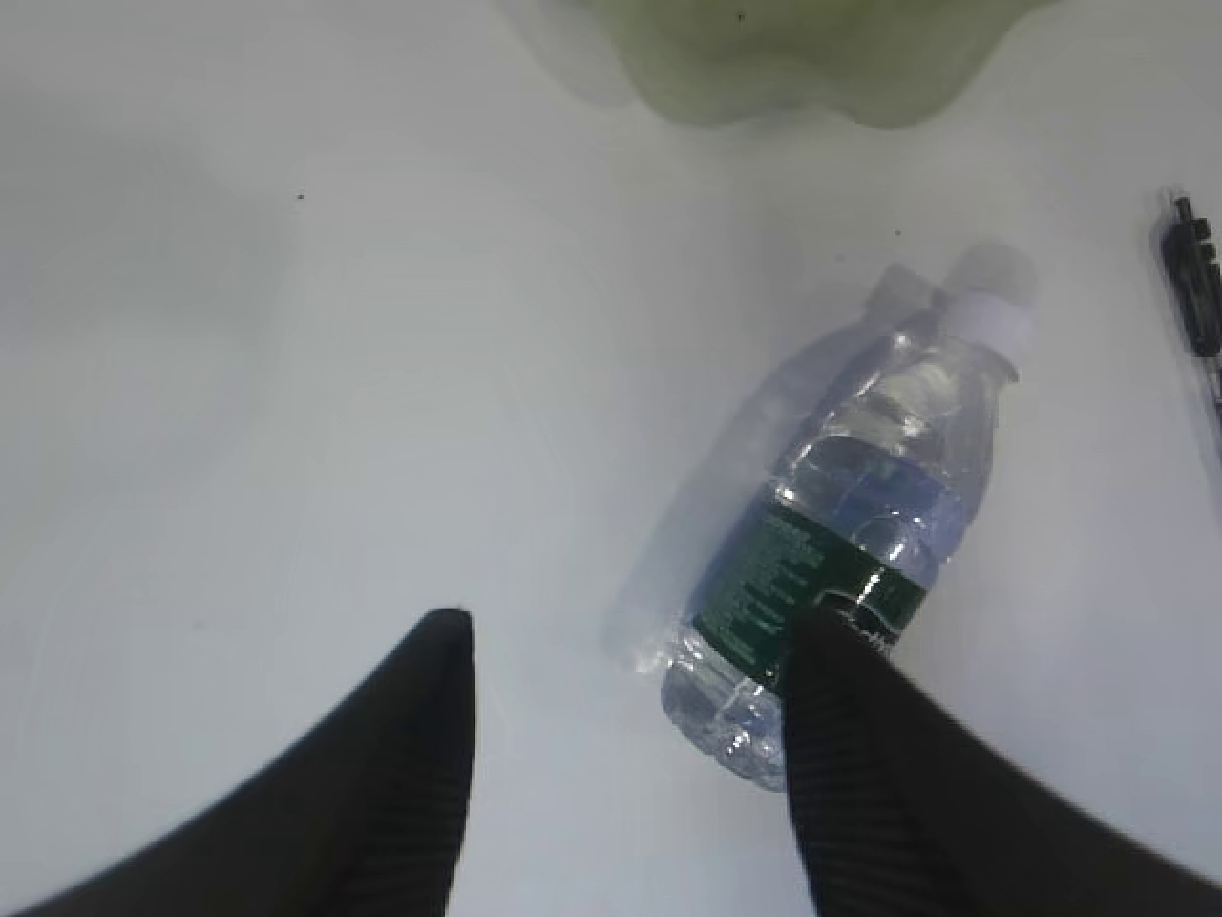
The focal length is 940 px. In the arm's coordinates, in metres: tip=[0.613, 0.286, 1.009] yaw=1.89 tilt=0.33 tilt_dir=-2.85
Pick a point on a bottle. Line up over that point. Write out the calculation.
Bottle: pixel (867, 505)
Where the gripper would land: (615, 488)
Offset right in the image ≈ 0.079 m
Offset up in the image ≈ 0.001 m
Image right, in the arm's axes = (cos(yaw), sin(yaw)) = (cos(1.89), sin(1.89)) = (-0.314, 0.949)
Image up, in the arm's axes = (-sin(yaw), cos(yaw)) = (-0.949, -0.314)
Move = offset right × image right + offset up × image up = 0.079 × (-0.314, 0.949) + 0.001 × (-0.949, -0.314) = (-0.026, 0.075) m
Goal = tip + move = (0.613, 0.286) + (-0.026, 0.075) = (0.587, 0.361) m
Length of the move = √((-0.026)² + 0.075²) = 0.079 m
Lined up before the move (within 0.02 m)? 0.079 ≥ 0.02, so no
